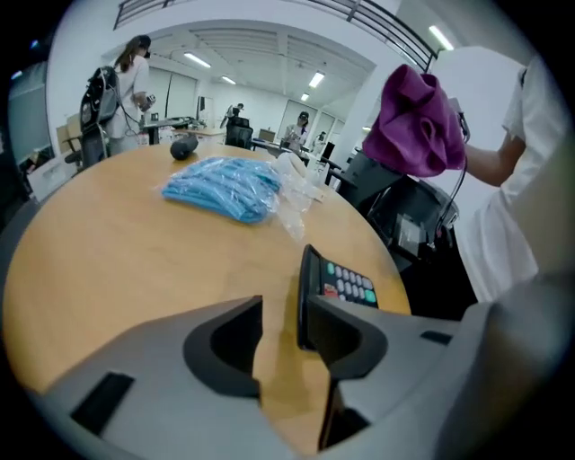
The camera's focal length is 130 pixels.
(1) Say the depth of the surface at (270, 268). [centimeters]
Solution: 18.2 cm
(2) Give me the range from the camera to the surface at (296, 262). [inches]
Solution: 8.0 in
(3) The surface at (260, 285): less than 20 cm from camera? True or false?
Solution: true
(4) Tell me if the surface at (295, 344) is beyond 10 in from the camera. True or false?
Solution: false
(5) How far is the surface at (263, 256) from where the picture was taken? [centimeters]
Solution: 19.3 cm
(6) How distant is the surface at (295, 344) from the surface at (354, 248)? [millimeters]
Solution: 225 mm
